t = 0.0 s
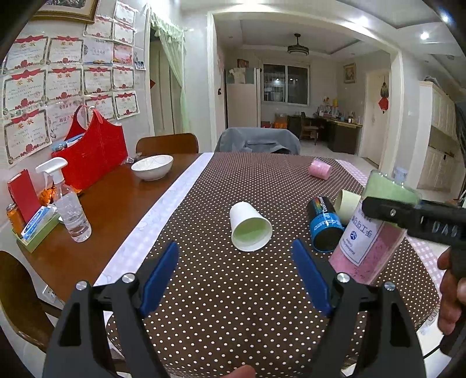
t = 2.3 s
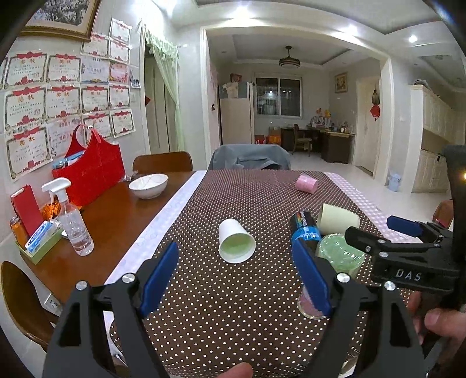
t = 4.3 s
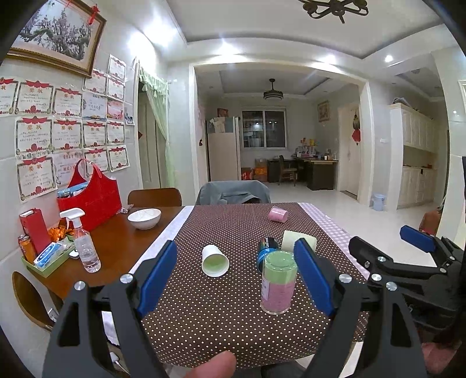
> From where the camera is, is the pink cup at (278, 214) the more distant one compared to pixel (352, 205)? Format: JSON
{"result": false}
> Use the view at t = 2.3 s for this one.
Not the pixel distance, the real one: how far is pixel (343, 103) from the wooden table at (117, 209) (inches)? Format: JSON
{"result_in": 194.3}
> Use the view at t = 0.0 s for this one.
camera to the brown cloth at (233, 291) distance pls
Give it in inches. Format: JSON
{"result_in": 9.5}
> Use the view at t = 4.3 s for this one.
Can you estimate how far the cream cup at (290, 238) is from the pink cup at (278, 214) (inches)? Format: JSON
{"result_in": 10.1}
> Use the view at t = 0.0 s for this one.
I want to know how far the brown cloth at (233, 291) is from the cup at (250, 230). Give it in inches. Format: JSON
{"result_in": 4.5}
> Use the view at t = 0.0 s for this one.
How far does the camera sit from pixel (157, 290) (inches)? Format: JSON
{"result_in": 3.0}
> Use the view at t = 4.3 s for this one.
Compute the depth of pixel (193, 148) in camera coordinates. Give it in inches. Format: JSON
{"result_in": 98.2}
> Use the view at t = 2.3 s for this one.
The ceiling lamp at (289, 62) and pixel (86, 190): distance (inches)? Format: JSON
{"result_in": 157.5}
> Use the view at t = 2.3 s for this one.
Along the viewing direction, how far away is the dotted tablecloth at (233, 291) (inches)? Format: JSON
{"result_in": 11.2}
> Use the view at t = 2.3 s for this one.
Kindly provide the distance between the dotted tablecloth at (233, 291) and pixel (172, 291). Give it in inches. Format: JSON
{"result_in": 4.4}
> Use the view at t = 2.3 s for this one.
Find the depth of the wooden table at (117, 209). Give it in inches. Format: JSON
{"result_in": 22.3}
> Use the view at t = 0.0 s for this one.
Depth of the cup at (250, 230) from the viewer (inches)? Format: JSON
{"result_in": 12.5}
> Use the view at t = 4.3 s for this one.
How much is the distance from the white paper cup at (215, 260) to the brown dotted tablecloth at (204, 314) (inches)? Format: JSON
{"result_in": 6.4}
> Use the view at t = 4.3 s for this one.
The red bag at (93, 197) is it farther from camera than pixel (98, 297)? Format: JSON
{"result": true}
